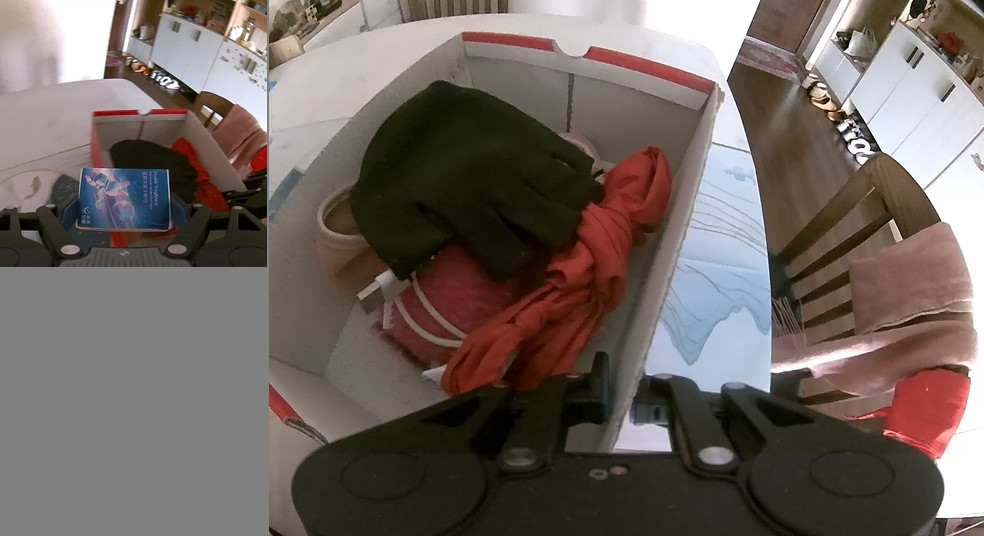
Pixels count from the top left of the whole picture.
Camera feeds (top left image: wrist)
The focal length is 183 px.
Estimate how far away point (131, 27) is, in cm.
250.2
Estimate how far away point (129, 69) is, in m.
2.575
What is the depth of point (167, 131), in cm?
39.7
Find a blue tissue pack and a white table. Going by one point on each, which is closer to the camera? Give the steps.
Blue tissue pack: at (124, 199), depth ≈ 13.2 cm
White table: at (16, 126), depth ≈ 39.6 cm
Comparison: 13.2 < 39.6
Closer to the camera: blue tissue pack
